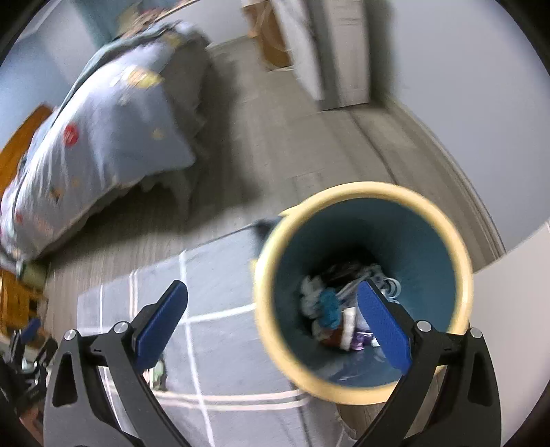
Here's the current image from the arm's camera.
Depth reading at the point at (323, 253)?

Close to 35.1 centimeters.

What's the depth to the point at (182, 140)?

48.1 centimeters from the camera.

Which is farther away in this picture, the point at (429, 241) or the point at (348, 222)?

The point at (348, 222), I'd say.

